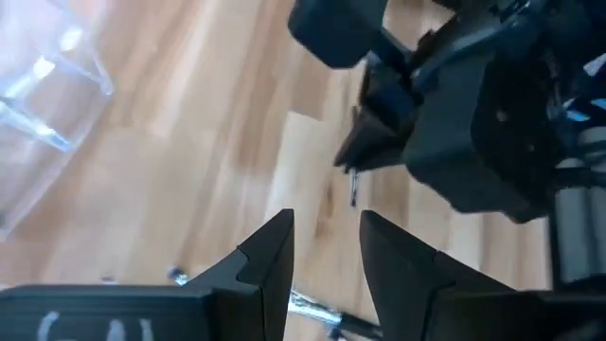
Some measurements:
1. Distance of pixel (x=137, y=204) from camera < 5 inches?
no
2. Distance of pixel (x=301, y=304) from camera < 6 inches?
no
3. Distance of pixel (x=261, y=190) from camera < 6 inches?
no
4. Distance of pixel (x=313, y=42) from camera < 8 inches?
yes
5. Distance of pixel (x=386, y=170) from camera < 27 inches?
yes
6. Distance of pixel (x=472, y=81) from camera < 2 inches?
no
